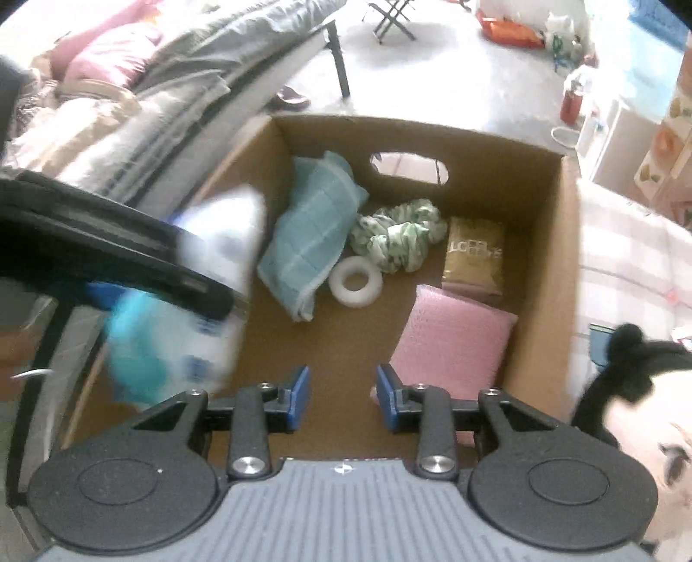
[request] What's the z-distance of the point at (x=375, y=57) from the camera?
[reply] Its depth is about 1374 millimetres.
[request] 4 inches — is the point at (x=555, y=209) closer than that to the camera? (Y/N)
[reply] N
